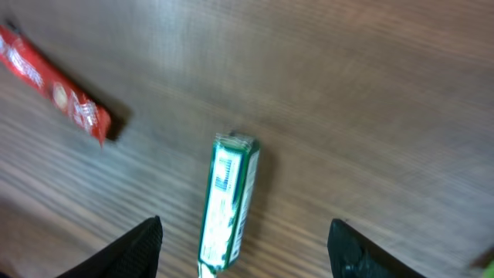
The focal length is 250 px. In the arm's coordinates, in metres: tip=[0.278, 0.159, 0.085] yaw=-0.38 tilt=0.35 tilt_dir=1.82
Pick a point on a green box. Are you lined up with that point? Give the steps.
Green box: at (235, 147)
Where the gripper would land: (272, 167)
Gap right in the image ≈ -0.020 m
Gap up in the image ≈ 0.020 m
Image right, in the arm's axes = (cos(yaw), sin(yaw)) = (cos(-0.38), sin(-0.38)) = (0.929, -0.371)
Image up, in the arm's axes = (-sin(yaw), cos(yaw)) = (0.371, 0.929)
Move = gap right × image right + gap up × image up = -0.020 × (0.929, -0.371) + 0.020 × (0.371, 0.929) = (-0.011, 0.026) m
Goal = tip + move = (0.278, 0.159) + (-0.011, 0.026) = (0.267, 0.185) m
Length of the move = √((-0.011)² + 0.026²) = 0.028 m
Lined up (within 0.02 m)? 0.028 ≥ 0.02, so no
